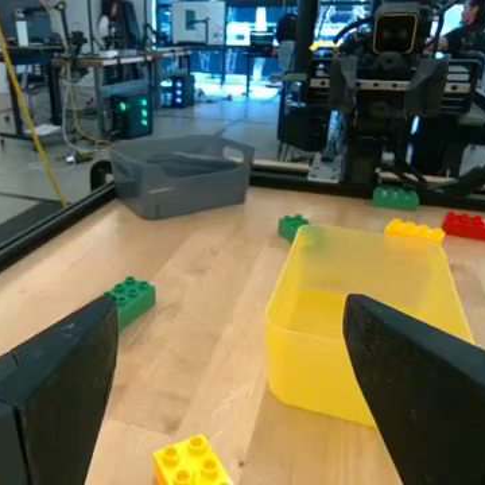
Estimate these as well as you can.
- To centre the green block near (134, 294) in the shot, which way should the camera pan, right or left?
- left
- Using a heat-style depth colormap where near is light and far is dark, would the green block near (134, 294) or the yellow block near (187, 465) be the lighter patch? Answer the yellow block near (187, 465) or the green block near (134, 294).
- the yellow block
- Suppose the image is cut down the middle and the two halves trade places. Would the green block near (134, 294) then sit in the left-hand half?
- no
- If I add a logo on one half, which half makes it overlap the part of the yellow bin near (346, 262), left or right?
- right
